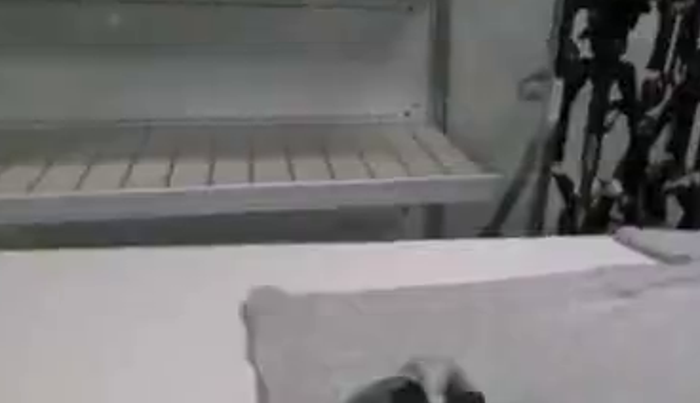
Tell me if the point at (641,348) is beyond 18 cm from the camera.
yes
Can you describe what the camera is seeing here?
A pale grey piece of fabric lies on a white surface, with part of a dark object showing at the bottom edge. Behind it is an empty slatted shelf against a light panel. A tangle of black shapes stands at the upper right, and the picture is rather blurry.
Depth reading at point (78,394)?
around 36 cm
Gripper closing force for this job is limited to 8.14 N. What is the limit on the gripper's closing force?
8.14 N
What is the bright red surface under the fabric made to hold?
The surface is white, not red.
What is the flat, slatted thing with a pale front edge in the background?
An empty shelf
